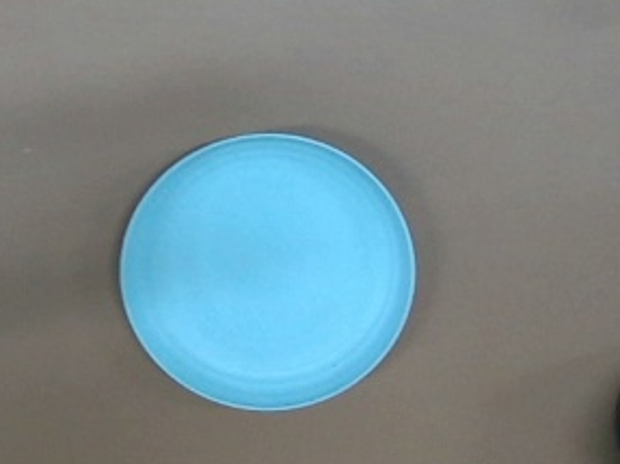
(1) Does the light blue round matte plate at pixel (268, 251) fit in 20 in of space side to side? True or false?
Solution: true
